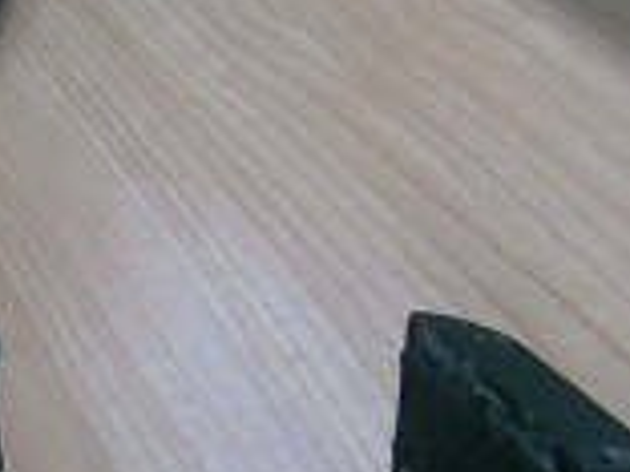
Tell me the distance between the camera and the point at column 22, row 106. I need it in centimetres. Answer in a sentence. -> The point at column 22, row 106 has a depth from the camera of 25.9 cm.
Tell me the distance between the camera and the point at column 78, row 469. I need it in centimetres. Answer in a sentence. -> The point at column 78, row 469 has a depth from the camera of 18.8 cm.
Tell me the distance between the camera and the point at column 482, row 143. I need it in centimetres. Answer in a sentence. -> The point at column 482, row 143 has a depth from the camera of 26.4 cm.
